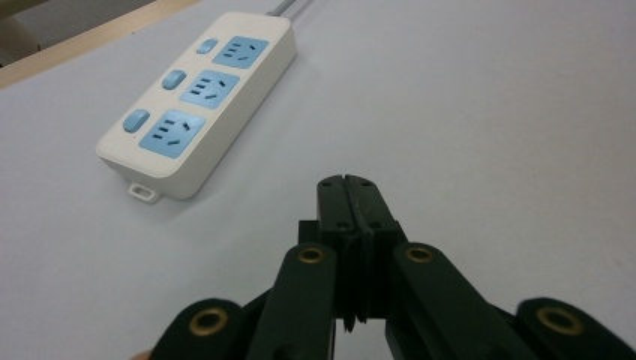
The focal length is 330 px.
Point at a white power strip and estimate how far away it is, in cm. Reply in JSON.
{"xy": [167, 143], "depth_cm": 20.3}
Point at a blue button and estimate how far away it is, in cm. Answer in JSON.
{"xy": [140, 116], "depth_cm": 21.7}
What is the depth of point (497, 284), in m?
0.164
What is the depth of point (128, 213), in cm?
21.5
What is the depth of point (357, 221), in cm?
8.7
